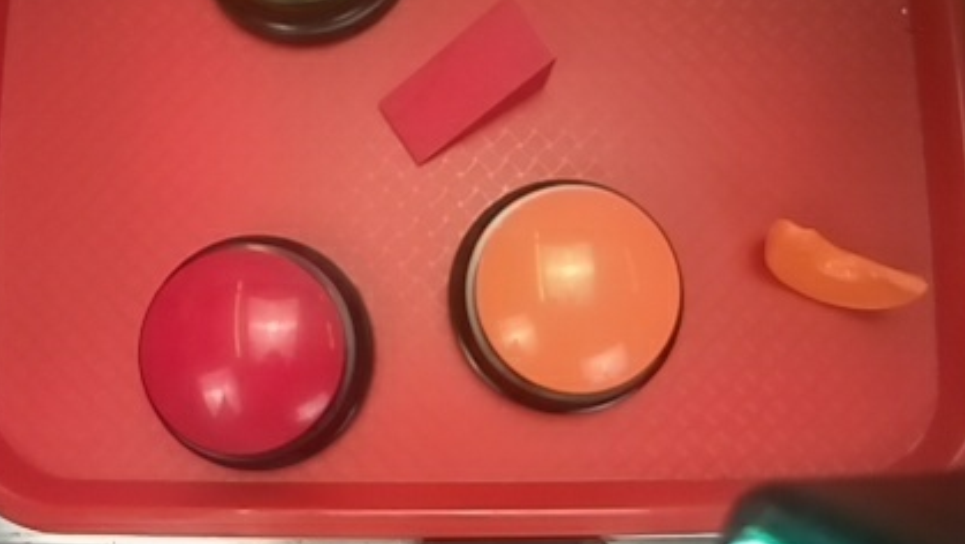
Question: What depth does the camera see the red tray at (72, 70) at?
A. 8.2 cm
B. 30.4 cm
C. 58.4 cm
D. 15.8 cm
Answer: B. 30.4 cm

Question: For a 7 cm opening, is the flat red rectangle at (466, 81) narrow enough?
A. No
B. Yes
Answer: B. Yes

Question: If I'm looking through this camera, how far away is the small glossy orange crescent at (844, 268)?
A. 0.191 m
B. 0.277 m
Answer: B. 0.277 m

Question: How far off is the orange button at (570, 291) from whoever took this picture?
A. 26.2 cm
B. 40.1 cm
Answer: A. 26.2 cm

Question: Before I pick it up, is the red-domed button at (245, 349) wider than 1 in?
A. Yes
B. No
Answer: A. Yes

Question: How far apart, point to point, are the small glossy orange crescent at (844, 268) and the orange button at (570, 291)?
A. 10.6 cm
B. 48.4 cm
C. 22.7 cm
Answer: A. 10.6 cm

